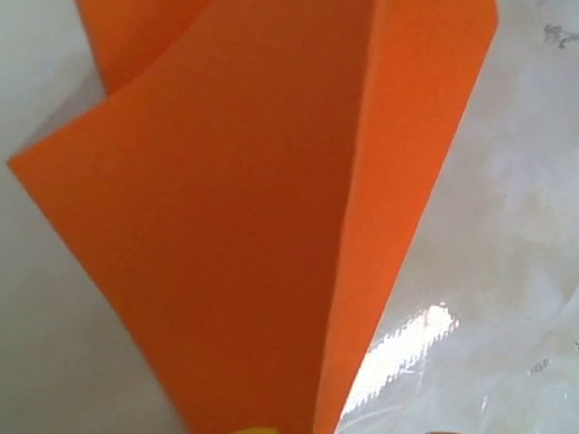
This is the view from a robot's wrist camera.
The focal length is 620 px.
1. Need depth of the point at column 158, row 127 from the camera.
It's about 10.3 centimeters away.
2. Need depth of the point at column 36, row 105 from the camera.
It's about 10.7 centimeters away.
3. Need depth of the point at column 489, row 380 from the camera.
It's about 14.2 centimeters away.
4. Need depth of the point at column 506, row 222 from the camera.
It's about 14.6 centimeters away.
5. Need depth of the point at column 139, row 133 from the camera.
It's about 10.4 centimeters away.
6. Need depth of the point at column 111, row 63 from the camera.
It's about 11.1 centimeters away.
